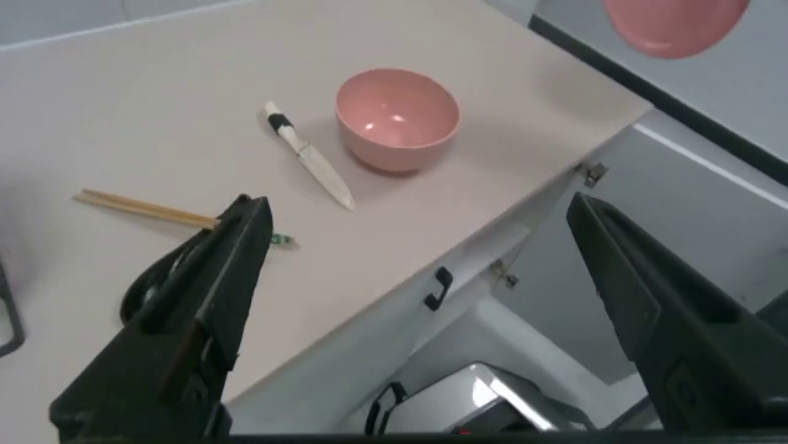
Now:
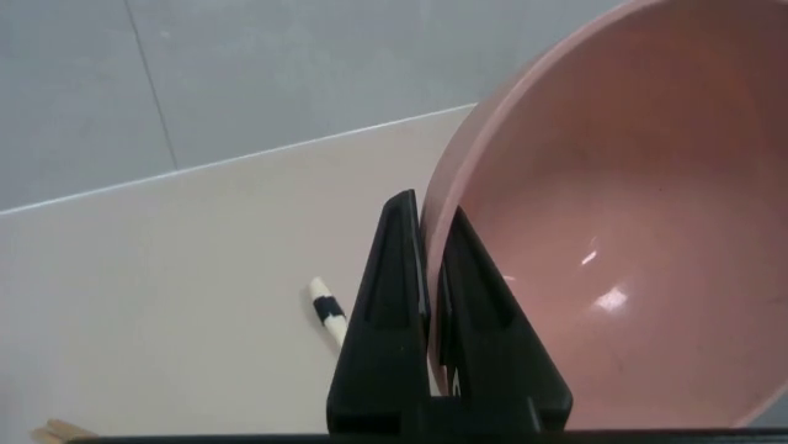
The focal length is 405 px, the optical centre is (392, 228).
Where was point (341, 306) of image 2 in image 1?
[289, 120]
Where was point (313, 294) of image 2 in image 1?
[267, 112]
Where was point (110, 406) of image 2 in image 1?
[122, 187]
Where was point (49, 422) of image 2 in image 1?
[83, 190]
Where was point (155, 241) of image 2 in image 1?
[123, 78]
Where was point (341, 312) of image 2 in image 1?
[290, 124]
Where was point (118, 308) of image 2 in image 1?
[107, 128]
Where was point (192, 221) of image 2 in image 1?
[152, 62]
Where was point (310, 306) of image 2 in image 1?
[266, 121]
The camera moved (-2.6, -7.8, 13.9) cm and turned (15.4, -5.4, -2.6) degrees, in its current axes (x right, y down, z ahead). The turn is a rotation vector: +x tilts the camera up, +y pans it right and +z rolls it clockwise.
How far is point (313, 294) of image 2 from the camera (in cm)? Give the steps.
In image 1: (267, 112)
Lens distortion: small
With the camera's turn undone = (267, 112) rotated by (-15.4, 5.4, 2.6) degrees = (315, 221)
Shift in y = 221 - 294 = -73 px
Pixels from centre = 221 - 228 = -7 px
Depth = (focal length * move down - pixels from centre * move ahead) / shift = (405 * (-7.8) - (-7) * 13.9) / (-73) = (-3159 - (-97.3)) / (-73) = -3061.7 / (-73) = 41.9 cm
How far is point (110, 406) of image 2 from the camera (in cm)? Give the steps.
In image 1: (122, 187)
Lens distortion: small
With the camera's turn undone = (122, 187) rotated by (-15.4, 5.4, 2.6) degrees = (172, 285)
Shift in y = 285 - 406 = -121 px
Pixels from centre = 285 - 228 = 57 px
Depth = (focal length * move down - pixels from centre * move ahead) / shift = (405 * (-7.8) - 57 * 13.9) / (-121) = (-3159 - 792.3) / (-121) = -3951.3 / (-121) = 32.7 cm
